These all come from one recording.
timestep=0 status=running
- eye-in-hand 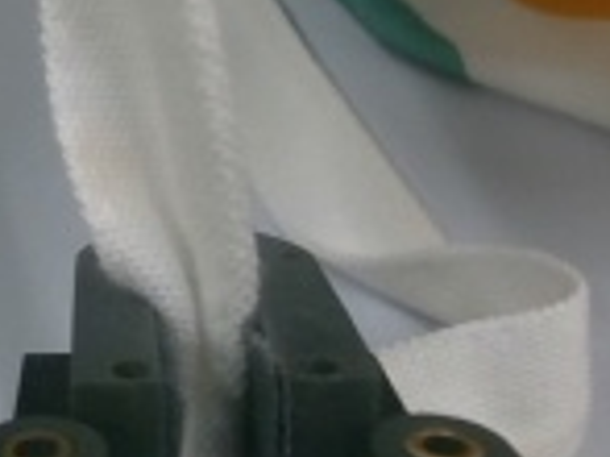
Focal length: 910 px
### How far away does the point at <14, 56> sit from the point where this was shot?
186 millimetres

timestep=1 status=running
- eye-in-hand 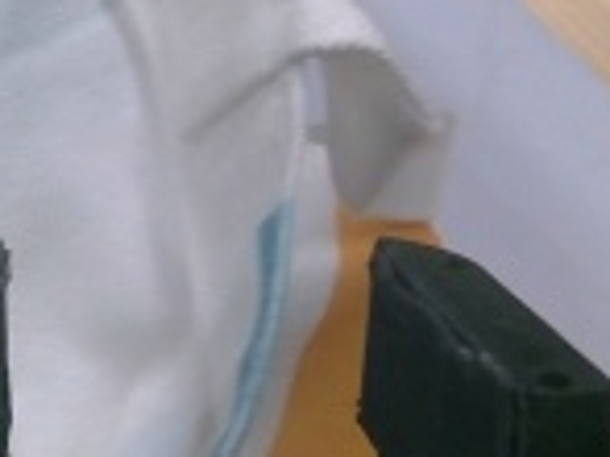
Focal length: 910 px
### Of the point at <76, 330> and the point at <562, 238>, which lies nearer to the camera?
the point at <76, 330>

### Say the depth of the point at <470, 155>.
327 millimetres

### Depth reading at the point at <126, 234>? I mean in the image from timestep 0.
93 millimetres

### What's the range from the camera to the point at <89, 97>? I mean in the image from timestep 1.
151 millimetres

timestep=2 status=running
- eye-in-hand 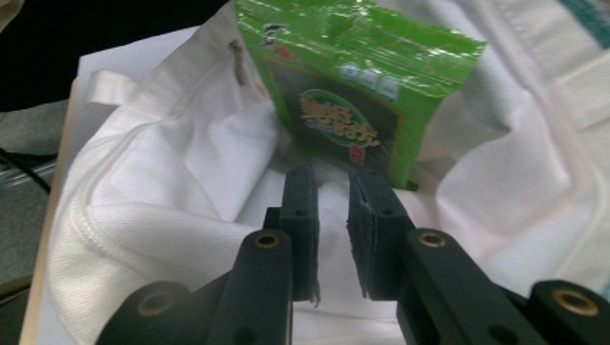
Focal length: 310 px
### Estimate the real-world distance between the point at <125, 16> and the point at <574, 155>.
1170 millimetres

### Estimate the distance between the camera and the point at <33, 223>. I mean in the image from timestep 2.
1053 millimetres

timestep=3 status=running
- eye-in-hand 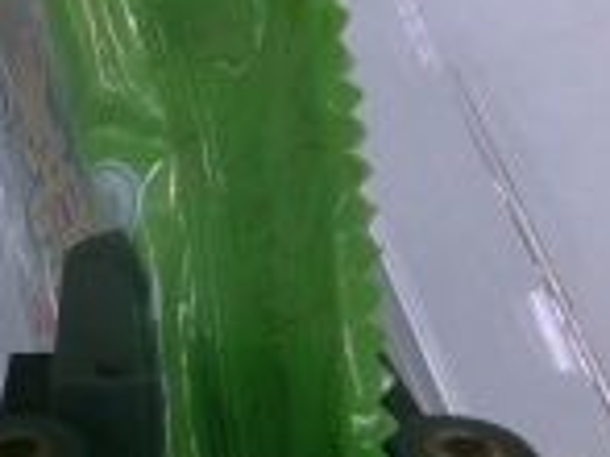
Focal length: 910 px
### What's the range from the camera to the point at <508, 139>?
340 millimetres

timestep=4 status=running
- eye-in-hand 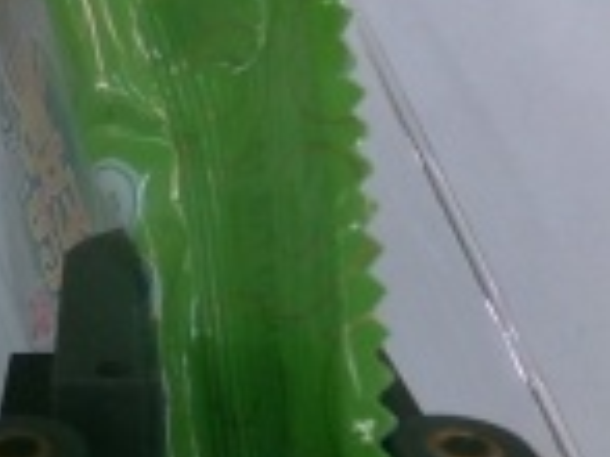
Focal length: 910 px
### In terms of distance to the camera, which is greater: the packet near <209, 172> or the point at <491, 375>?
the point at <491, 375>

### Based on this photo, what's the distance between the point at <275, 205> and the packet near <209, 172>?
10 millimetres

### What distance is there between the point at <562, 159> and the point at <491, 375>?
71 millimetres

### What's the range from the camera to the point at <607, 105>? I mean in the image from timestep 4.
306 millimetres

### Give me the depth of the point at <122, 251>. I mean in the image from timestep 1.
153 millimetres

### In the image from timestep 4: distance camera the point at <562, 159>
297 millimetres

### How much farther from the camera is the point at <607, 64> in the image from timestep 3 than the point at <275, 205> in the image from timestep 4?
282 millimetres

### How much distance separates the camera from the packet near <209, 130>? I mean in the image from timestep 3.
85 millimetres

